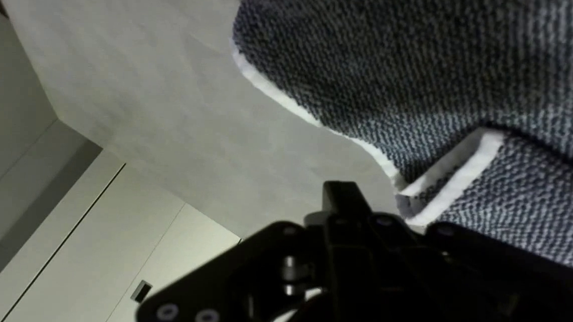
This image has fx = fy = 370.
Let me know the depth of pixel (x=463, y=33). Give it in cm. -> 13.5 centimetres
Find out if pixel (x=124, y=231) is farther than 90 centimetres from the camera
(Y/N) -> Y
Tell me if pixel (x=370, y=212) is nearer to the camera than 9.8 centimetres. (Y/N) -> N
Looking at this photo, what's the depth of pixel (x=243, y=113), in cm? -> 31.7 centimetres
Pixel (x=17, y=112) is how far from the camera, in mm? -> 2350 millimetres
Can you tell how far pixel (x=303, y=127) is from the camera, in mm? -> 290 millimetres
